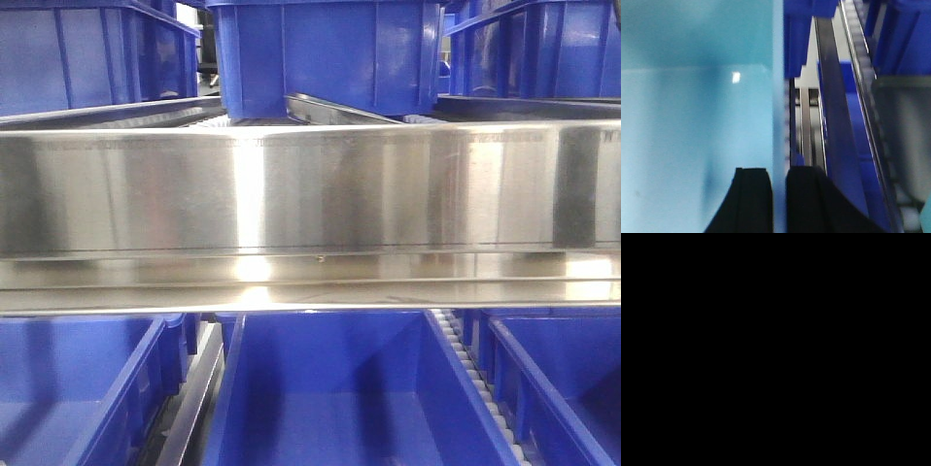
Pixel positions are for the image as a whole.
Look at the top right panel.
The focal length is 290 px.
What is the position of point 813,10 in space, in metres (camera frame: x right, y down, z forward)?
(0.051, -0.143, 0.390)

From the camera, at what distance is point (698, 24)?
0.227 metres

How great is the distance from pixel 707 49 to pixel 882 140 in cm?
32.3

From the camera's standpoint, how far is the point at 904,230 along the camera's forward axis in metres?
0.373

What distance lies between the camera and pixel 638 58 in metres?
0.234

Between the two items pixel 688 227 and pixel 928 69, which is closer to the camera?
pixel 688 227

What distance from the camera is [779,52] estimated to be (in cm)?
15.0

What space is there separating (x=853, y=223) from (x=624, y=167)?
19.9 cm

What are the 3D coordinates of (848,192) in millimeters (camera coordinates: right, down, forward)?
(92, 96, 371)

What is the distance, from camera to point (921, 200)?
1.231 ft

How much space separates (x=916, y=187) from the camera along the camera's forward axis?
0.390m

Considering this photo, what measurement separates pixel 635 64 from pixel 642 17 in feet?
0.126

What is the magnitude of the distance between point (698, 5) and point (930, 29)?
1.244 feet

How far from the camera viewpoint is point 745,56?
0.239 metres

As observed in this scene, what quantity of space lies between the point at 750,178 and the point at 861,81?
1.595 ft

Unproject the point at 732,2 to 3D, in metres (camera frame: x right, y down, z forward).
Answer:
(-0.034, -0.089, 0.224)

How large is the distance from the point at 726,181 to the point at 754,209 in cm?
16.4

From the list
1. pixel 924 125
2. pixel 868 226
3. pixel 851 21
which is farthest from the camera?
pixel 851 21

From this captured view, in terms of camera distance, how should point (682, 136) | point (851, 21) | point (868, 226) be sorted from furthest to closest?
1. point (851, 21)
2. point (682, 136)
3. point (868, 226)

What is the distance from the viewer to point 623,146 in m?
0.221

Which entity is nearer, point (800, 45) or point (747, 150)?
point (747, 150)

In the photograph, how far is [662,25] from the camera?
9.07 inches

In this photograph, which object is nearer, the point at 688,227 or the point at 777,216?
the point at 777,216
